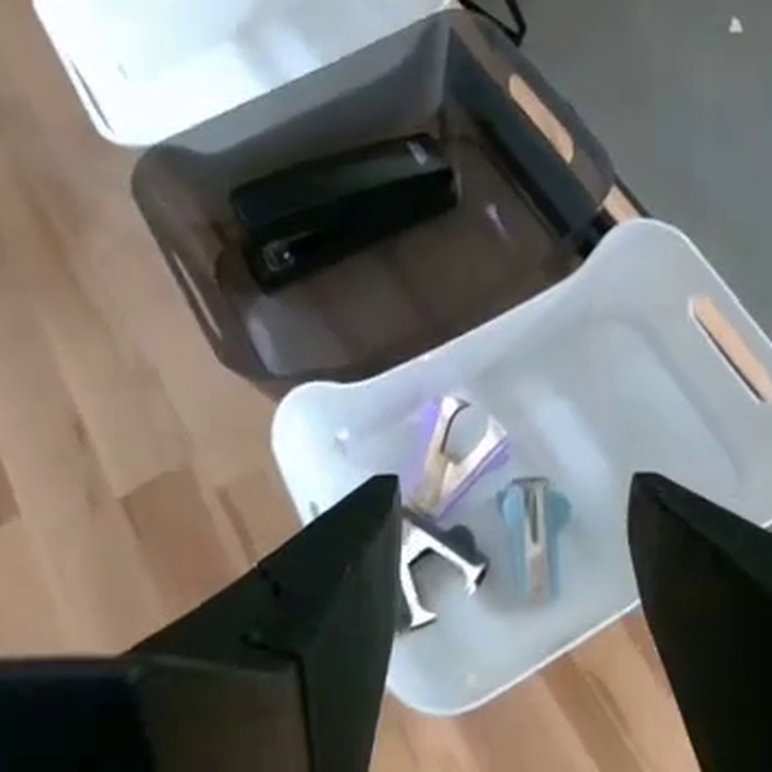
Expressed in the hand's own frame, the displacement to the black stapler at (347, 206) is 6.8 cm to the left, 1.2 cm up and 27.7 cm forward.
